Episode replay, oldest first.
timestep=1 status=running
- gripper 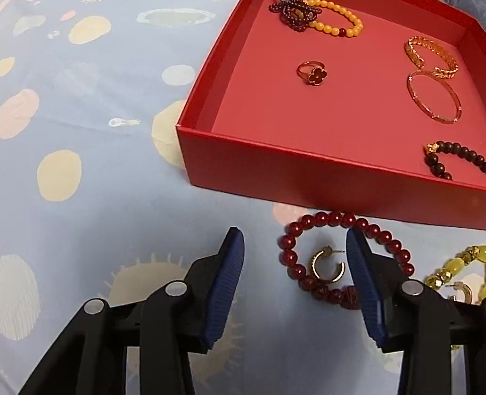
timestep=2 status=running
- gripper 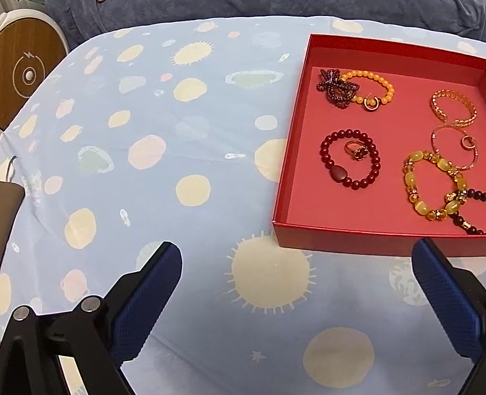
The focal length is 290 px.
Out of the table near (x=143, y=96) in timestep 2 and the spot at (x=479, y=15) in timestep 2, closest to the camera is the table near (x=143, y=96) in timestep 2.
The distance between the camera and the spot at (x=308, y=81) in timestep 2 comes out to 30.6 centimetres.
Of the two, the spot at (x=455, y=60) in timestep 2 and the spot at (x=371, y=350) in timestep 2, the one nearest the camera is the spot at (x=371, y=350) in timestep 2.
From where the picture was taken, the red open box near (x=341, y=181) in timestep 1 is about 11.8 centimetres away.
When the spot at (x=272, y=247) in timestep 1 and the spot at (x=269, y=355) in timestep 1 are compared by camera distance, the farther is the spot at (x=272, y=247) in timestep 1.
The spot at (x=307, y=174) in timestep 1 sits 11.8 centimetres from the camera.
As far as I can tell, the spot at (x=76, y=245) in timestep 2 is 26.4 centimetres from the camera.
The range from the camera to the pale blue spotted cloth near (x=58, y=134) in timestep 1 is 16.0 centimetres.
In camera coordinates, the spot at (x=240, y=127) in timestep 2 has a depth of 30.1 centimetres.
